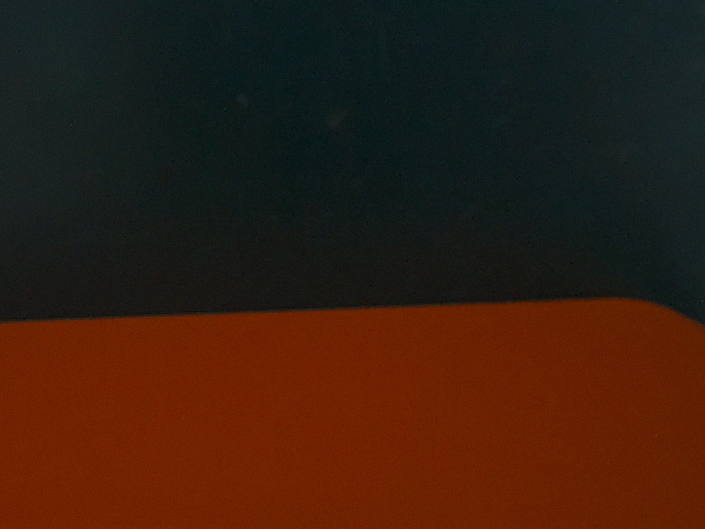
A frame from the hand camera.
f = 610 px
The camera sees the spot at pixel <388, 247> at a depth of 10.0 centimetres.
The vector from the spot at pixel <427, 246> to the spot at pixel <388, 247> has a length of 0.6 centimetres.
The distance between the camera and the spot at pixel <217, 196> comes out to 9.3 centimetres.
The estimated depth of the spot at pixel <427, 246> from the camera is 10.2 centimetres.
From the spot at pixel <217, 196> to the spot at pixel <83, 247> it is 2.3 centimetres.
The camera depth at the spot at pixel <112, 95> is 8.5 centimetres.
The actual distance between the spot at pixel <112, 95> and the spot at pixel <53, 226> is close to 2.1 centimetres.
